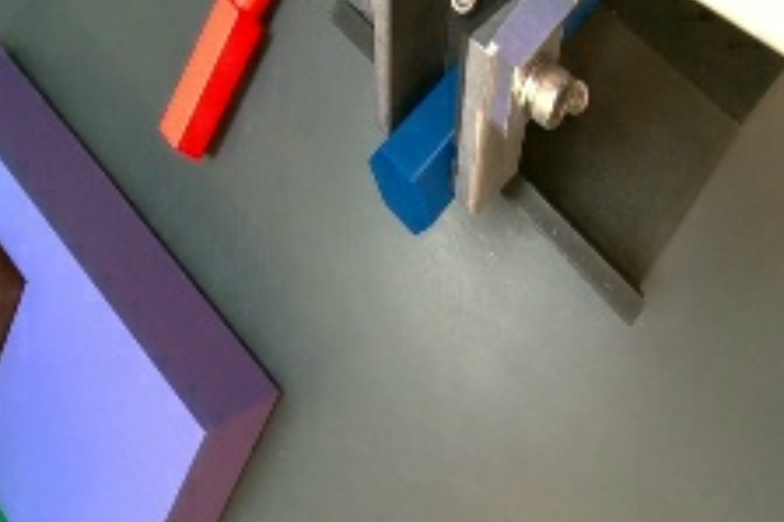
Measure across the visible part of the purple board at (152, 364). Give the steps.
Physical size ~ 11.0 cm
Edge pixels: (1, 364), (257, 364)
Size in pixels = 257 - 1 = 256 px
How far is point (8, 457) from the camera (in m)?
0.24
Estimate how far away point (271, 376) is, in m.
0.25
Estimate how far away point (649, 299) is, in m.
0.20
